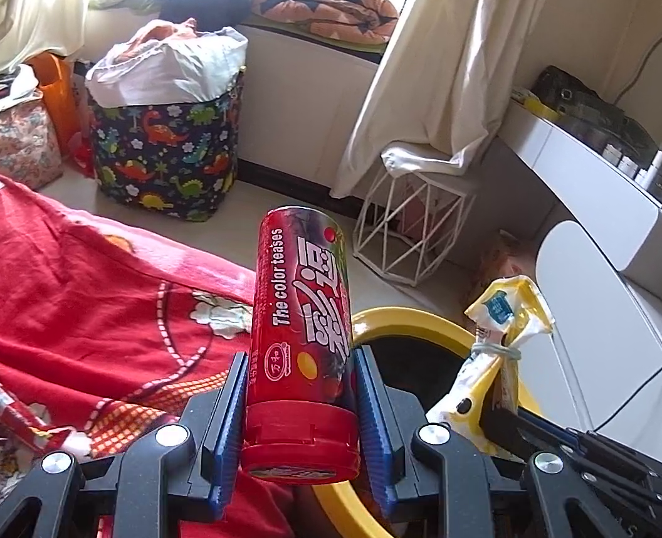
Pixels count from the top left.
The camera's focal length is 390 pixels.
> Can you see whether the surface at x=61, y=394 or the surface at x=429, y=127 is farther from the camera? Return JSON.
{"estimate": "surface at x=429, y=127"}
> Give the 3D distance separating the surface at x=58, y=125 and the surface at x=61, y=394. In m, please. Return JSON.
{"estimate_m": 1.444}
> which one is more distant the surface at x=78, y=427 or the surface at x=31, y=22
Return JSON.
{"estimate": "surface at x=31, y=22"}
